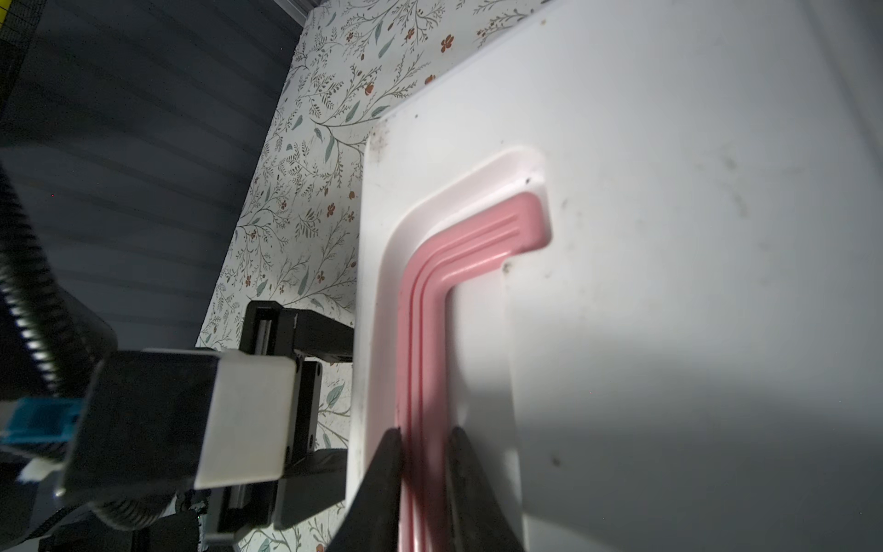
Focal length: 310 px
Q: Up or down, in the image from the gripper's camera, to point the fingers at the pink plastic handle?
A: Up
Q: how far left or right do the fingers have to go to be in line with the pink plastic handle
A: 1.4 cm right
Q: From the tips of the fingers, how far forward along the approach axis is the pink plastic handle?
A: About 2.9 cm
